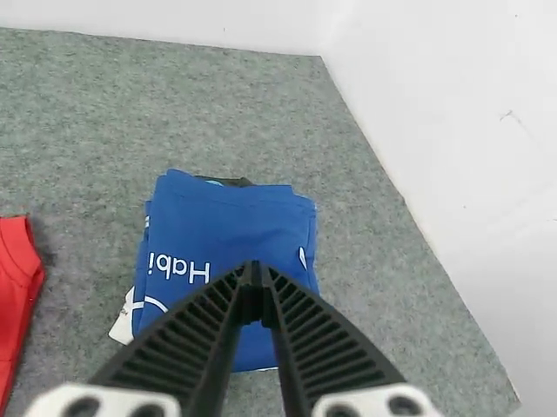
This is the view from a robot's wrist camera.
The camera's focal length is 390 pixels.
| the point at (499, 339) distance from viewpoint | 0.496 metres. |
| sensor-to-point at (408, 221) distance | 0.563 metres. |
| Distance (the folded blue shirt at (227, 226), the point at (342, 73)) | 0.411 metres. |
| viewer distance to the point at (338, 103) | 0.640 metres. |
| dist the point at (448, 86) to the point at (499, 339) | 0.328 metres. |
